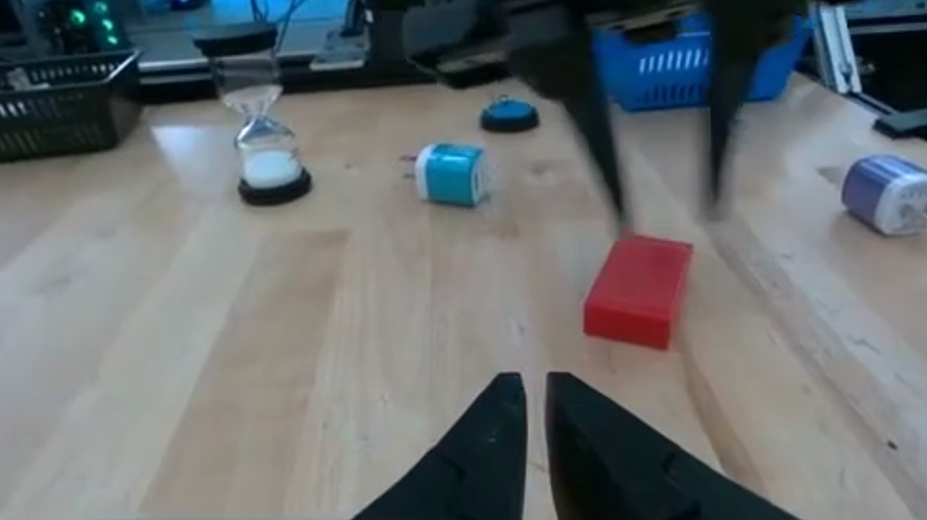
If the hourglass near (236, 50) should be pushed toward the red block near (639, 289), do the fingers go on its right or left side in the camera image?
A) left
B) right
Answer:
A) left
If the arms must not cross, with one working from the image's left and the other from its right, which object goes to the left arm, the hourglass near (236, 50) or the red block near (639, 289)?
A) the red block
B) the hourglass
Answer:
B) the hourglass
